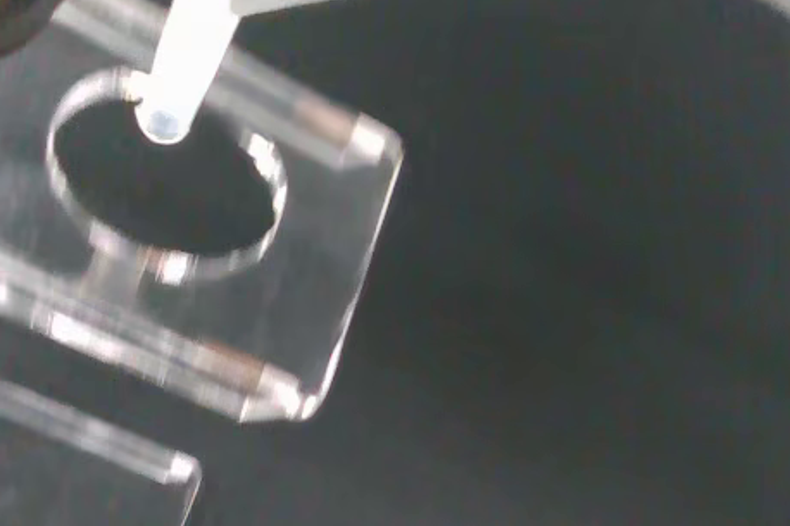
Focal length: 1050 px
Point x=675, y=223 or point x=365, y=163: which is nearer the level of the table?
Point x=675, y=223.
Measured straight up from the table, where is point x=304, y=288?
7.3 inches.
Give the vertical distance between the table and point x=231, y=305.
7.2 inches.
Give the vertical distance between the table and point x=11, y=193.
7.2 inches.
